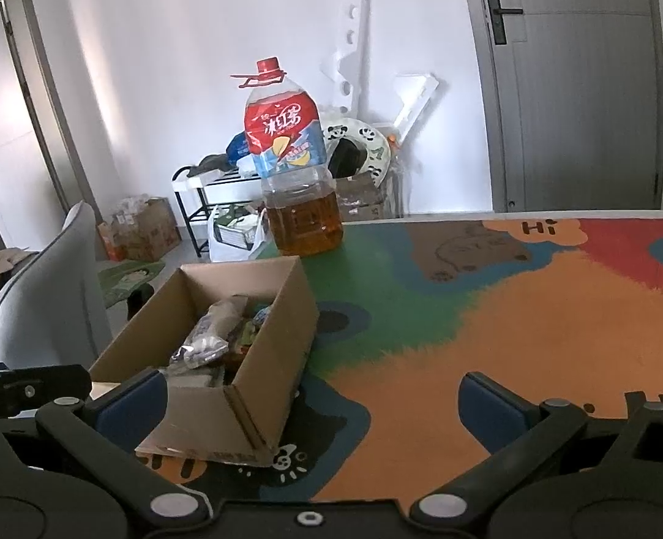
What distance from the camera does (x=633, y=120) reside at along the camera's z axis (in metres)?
1.624

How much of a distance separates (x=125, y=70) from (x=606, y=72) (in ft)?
8.217

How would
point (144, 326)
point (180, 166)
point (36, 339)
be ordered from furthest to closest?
point (180, 166) > point (36, 339) > point (144, 326)

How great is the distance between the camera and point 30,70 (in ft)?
7.183

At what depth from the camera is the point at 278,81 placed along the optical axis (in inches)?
23.23

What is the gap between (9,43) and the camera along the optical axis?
2093 millimetres

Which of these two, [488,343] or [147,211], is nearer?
[488,343]

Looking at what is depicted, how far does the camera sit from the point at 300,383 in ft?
1.484

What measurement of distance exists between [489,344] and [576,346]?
92 millimetres

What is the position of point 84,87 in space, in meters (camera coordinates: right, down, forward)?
(-1.542, -1.144, 2.413)

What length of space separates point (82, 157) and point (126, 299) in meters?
1.054

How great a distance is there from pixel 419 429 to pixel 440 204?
1.891 metres

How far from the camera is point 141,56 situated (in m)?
2.216

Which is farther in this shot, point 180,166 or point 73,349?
point 180,166

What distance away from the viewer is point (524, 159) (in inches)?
75.19

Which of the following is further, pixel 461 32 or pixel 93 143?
pixel 93 143

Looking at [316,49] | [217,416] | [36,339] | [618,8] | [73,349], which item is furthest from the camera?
[316,49]

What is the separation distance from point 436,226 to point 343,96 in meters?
1.419

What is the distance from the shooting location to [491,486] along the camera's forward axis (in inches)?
2.42

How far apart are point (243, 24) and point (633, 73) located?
1815 millimetres

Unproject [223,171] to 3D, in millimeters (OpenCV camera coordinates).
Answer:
(-554, -509, 2290)

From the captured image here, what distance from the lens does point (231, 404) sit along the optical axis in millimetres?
314

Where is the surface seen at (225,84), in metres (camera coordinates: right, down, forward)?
(-0.533, -0.943, 2.163)
